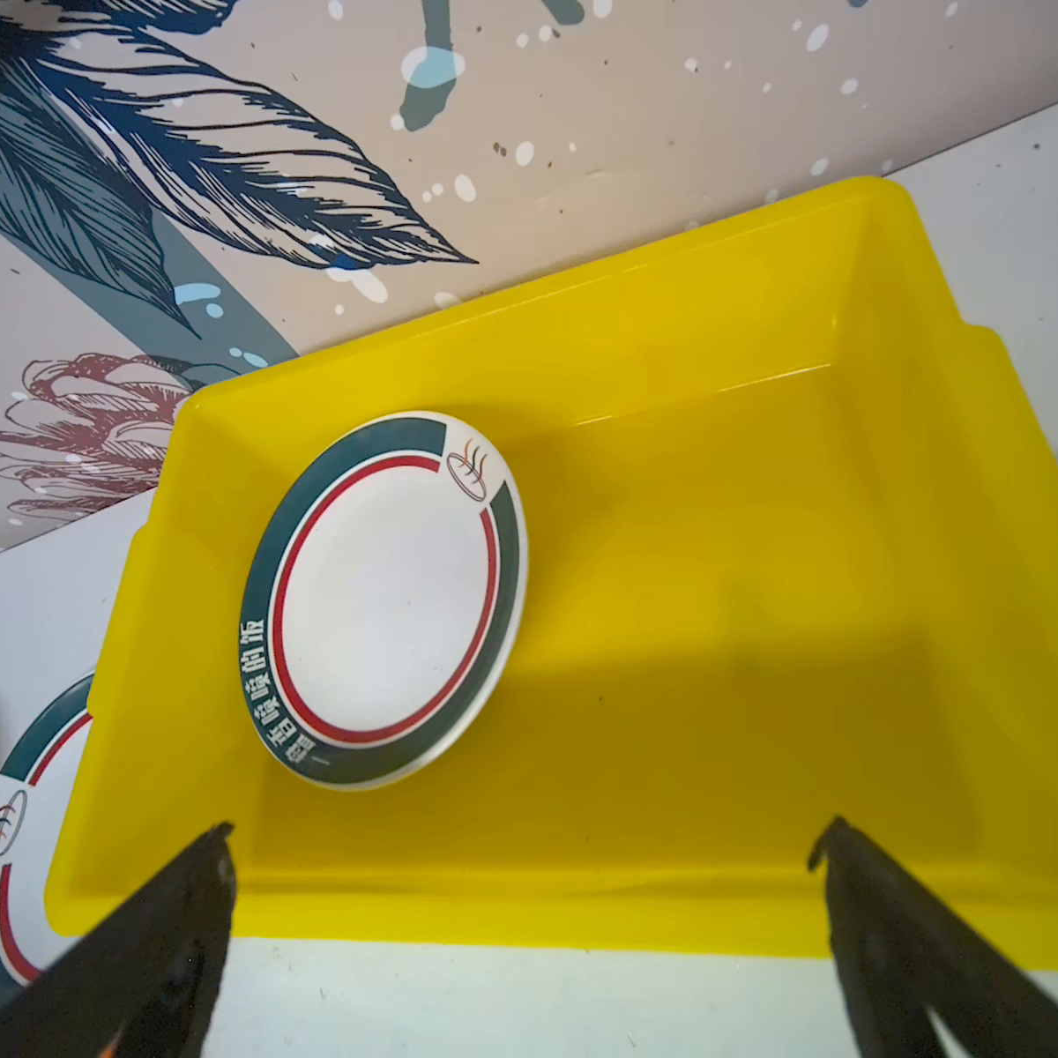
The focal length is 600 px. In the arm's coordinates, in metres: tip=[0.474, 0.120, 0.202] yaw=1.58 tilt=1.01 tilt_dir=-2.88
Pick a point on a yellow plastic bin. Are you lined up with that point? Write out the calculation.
Yellow plastic bin: at (808, 637)
Where the gripper would land if it went straight down: (692, 860)
Offset right in the picture ≈ 0.061 m
Offset up in the picture ≈ 0.079 m
Picture right, in the arm's axes = (cos(yaw), sin(yaw)) = (cos(1.58), sin(1.58)) = (-0.009, 1.000)
Picture up, in the arm's axes = (-sin(yaw), cos(yaw)) = (-1.000, -0.009)
Move = offset right · picture right + offset up · picture up = 0.061 · (-0.009, 1.000) + 0.079 · (-1.000, -0.009) = (-0.080, 0.060) m
Goal = tip + move = (0.474, 0.120) + (-0.080, 0.060) = (0.394, 0.180) m
Length of the move = √((-0.080)² + 0.060²) = 0.100 m
Lined up (within 0.02 m)? 0.100 ≥ 0.02, so no
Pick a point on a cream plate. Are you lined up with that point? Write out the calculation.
Cream plate: at (390, 563)
Where the gripper would land if it went straight down: (692, 860)
Offset right in the picture ≈ -0.132 m
Offset up in the picture ≈ 0.129 m
Picture right, in the arm's axes = (cos(yaw), sin(yaw)) = (cos(1.58), sin(1.58)) = (-0.009, 1.000)
Picture up, in the arm's axes = (-sin(yaw), cos(yaw)) = (-1.000, -0.009)
Move = offset right · picture right + offset up · picture up = -0.132 · (-0.009, 1.000) + 0.129 · (-1.000, -0.009) = (-0.128, -0.133) m
Goal = tip + move = (0.474, 0.120) + (-0.128, -0.133) = (0.346, -0.013) m
Length of the move = √((-0.128)² + (-0.133)²) = 0.185 m
Lined up (within 0.02 m)? 0.185 ≥ 0.02, so no
